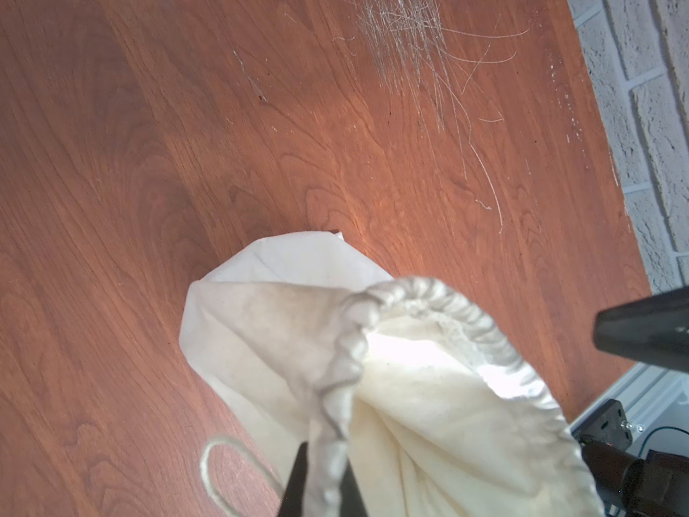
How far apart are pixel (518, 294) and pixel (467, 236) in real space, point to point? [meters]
Approximately 0.108 m.
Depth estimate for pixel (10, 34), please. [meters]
0.244 m from the camera.
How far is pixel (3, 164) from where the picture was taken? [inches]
That's 9.3 in.
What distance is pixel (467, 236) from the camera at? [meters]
Looks like 0.407 m.
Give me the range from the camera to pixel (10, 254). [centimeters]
It's 23.2 cm away.
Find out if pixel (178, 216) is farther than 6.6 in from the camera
Yes
